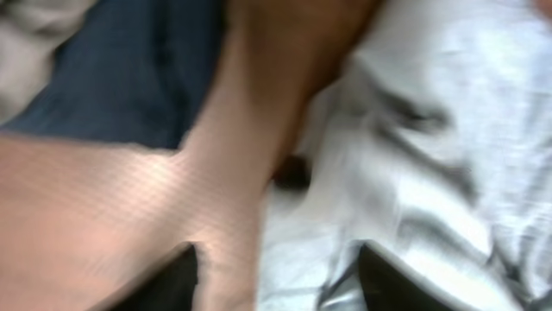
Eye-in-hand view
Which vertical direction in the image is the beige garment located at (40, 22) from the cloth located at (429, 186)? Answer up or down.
Up.
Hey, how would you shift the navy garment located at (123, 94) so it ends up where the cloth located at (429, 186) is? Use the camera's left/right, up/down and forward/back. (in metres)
0.197 meters right, 0.054 meters down, 0.084 meters forward.
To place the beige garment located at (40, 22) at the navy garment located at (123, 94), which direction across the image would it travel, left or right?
Right.
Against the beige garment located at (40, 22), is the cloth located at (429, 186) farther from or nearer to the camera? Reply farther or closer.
Farther.
